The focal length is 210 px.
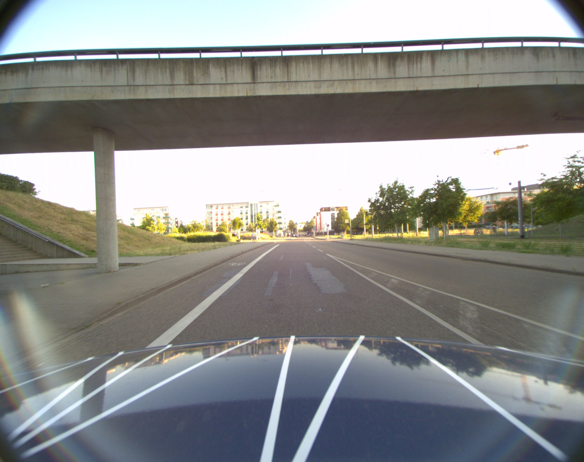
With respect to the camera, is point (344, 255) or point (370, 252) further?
point (370, 252)

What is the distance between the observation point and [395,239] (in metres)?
26.4

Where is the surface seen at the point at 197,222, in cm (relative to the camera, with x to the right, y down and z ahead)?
(-3173, -337, 6768)

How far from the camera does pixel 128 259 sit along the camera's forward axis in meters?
12.6

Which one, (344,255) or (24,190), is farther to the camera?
(24,190)

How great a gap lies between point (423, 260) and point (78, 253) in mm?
20360

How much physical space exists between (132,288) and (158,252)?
1168 cm

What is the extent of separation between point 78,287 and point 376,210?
2685 cm

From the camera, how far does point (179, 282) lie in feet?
21.7

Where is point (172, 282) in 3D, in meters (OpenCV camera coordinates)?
(-3.88, 1.57, 6.59)

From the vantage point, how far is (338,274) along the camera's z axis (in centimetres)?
766

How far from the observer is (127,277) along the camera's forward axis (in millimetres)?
7591

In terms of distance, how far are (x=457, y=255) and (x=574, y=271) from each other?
4976mm

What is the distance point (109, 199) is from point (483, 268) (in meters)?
15.2

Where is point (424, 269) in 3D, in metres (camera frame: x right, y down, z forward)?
(5.30, 1.46, 8.30)

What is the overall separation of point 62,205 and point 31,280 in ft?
61.0

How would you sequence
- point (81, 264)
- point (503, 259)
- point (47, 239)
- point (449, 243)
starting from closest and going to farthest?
point (503, 259)
point (81, 264)
point (47, 239)
point (449, 243)

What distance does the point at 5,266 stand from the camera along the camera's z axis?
9.54 m

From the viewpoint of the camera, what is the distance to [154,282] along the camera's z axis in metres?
6.64

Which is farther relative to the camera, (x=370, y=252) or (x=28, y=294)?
(x=370, y=252)

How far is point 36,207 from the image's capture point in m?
16.8

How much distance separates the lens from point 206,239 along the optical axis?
108 ft

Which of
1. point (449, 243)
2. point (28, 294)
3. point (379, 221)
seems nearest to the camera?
point (28, 294)
